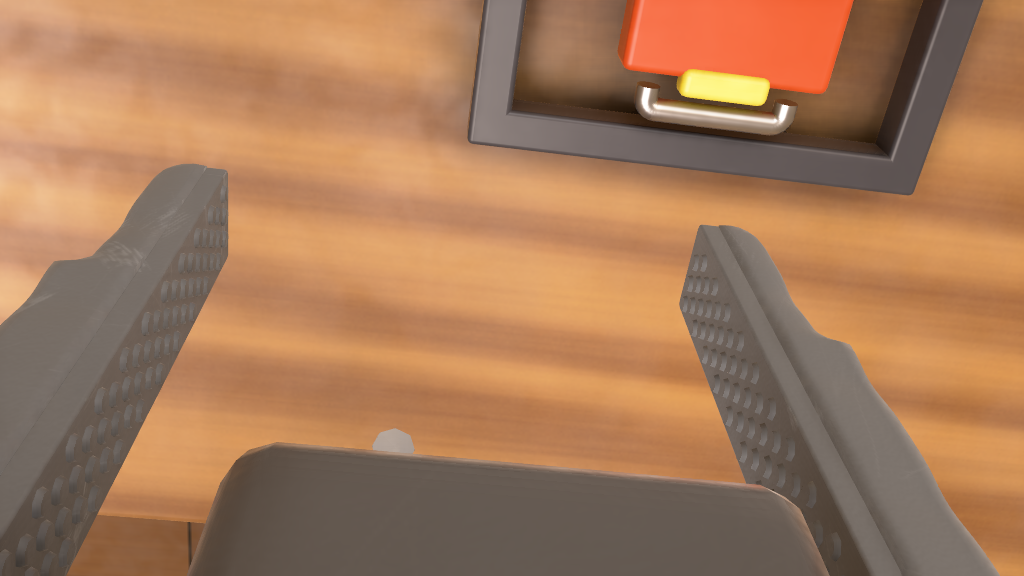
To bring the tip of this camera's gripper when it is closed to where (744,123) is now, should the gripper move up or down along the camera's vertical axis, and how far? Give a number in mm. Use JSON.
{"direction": "up", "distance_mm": 47}

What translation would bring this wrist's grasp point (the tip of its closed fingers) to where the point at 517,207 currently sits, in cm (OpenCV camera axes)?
(1.1, -2.3, 20.2)

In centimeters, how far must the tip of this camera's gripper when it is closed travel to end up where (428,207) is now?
20.3

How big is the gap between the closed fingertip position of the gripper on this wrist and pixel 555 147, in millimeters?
172

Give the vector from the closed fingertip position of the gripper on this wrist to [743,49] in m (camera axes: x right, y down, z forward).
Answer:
(0.084, -0.069, 0.141)

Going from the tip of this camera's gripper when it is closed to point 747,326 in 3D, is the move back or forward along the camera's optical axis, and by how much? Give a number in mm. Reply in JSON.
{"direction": "back", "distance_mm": 30}

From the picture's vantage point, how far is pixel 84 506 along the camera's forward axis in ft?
0.34

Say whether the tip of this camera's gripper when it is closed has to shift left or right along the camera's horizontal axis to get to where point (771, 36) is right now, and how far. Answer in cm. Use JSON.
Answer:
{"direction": "right", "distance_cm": 9.2}

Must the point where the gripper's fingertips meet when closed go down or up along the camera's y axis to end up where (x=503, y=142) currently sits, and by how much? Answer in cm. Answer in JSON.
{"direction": "up", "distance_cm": 4.2}

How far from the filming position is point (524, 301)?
39.0 cm

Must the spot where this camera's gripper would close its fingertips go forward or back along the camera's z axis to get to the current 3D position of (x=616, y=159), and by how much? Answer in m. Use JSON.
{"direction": "forward", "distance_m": 0.168}

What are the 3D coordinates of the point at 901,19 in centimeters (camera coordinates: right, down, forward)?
(13.9, -9.6, 34.0)

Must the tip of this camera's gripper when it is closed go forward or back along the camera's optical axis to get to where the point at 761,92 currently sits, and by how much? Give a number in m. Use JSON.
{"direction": "forward", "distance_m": 0.146}

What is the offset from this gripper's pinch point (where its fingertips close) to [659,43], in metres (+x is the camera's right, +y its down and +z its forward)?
(0.056, -0.070, 0.139)

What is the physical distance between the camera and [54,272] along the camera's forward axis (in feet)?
0.40

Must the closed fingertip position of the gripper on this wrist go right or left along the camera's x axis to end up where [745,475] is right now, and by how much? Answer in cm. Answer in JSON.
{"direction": "right", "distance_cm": 4.1}

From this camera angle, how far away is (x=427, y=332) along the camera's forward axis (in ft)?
1.30

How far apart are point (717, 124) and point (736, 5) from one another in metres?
0.04

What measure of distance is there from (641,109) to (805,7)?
6.0 centimetres

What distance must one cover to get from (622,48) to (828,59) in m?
0.07
